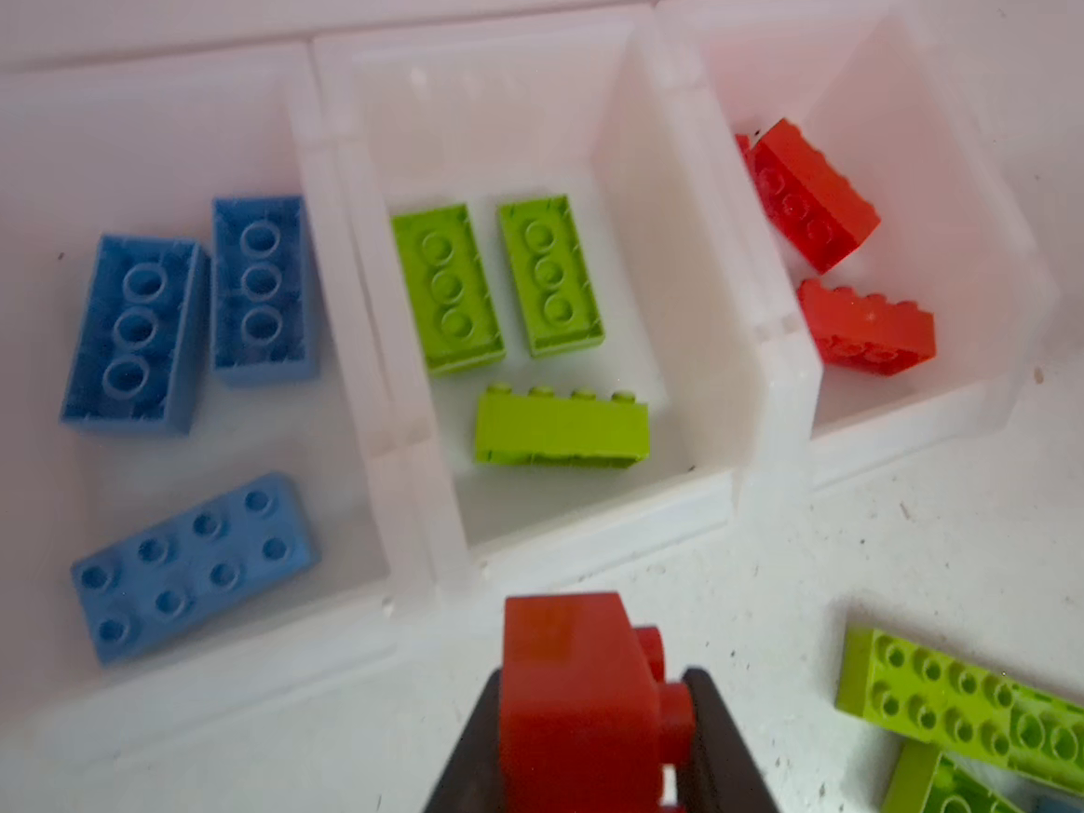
Assuming the lens faces north, is the red lego seen at (593, 719) west or east of the green brick seen at (935, 699)?

west

After a 180-degree roll of the camera about its lens axis, is the green brick seen at (935, 699) pictured to the right or left of the red lego seen at (593, 719)?

left

